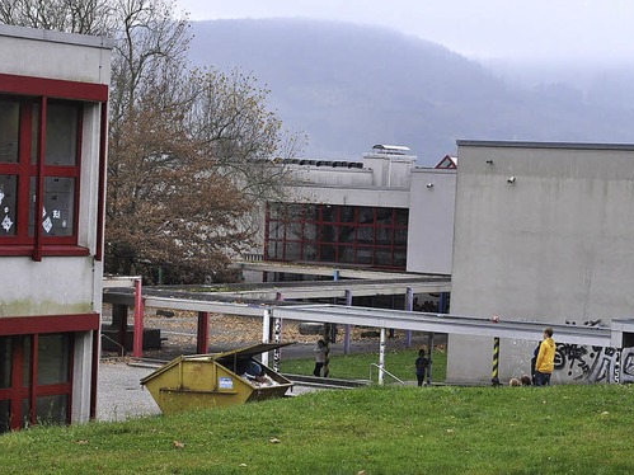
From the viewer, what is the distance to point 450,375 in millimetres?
47433

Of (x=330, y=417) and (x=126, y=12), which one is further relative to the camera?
(x=126, y=12)

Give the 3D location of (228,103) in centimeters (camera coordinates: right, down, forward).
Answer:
(-453, -682, 7112)

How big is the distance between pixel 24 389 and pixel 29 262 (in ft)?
6.74

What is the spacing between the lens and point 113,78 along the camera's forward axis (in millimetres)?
68518

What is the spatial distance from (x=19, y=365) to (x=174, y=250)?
37019 mm

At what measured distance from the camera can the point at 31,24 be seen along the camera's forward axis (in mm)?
65393

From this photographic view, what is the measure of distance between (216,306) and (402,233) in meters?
31.5

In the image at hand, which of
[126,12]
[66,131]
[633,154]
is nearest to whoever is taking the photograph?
[66,131]

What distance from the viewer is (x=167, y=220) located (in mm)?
60207

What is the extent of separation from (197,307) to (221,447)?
1057 inches

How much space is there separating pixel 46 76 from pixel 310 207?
54.7 meters

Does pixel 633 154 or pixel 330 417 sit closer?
pixel 330 417

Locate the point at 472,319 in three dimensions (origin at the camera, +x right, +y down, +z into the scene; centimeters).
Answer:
(423, 224, 3830)

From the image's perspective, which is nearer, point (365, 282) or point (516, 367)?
point (516, 367)

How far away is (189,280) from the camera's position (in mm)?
63128

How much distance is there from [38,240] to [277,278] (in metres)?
53.7

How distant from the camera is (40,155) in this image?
22.3 meters

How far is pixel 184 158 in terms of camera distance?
61842mm

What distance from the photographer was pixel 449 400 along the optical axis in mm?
20789

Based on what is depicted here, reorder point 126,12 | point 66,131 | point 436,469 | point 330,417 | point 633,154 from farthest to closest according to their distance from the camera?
point 126,12 → point 633,154 → point 66,131 → point 330,417 → point 436,469

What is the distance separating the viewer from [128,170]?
198 ft

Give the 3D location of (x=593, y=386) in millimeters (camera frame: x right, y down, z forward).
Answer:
(4430, 2388, 22458)
